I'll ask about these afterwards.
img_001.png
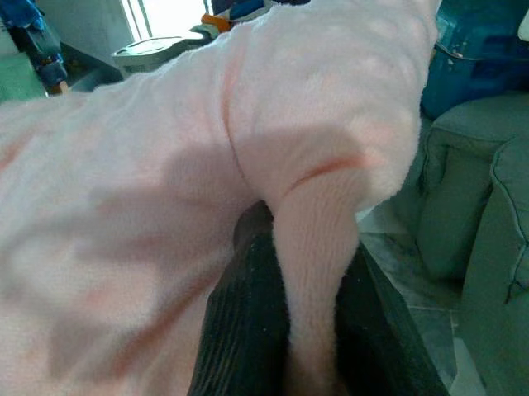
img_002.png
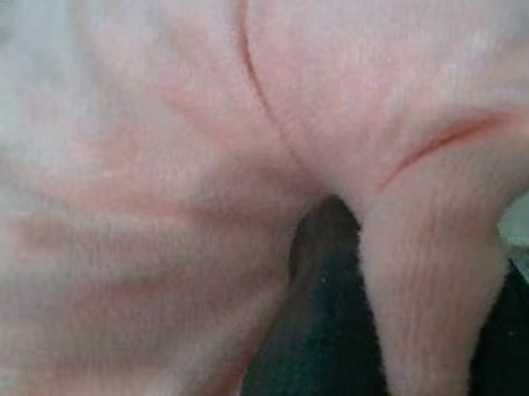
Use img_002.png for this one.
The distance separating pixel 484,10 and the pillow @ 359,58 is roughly 0.7 inches.
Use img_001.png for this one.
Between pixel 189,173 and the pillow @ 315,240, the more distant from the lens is pixel 189,173.
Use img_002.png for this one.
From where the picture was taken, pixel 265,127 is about 3.8 inches away.
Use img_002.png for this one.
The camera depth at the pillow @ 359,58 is 3.1 inches.
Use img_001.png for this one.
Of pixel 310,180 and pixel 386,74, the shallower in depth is pixel 310,180.
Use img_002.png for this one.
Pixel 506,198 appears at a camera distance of 2.4 inches.
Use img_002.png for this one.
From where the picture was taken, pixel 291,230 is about 3.8 inches away.
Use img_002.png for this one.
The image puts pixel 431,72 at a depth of 2.7 inches.
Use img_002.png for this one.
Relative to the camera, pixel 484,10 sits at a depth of 2.9 inches.
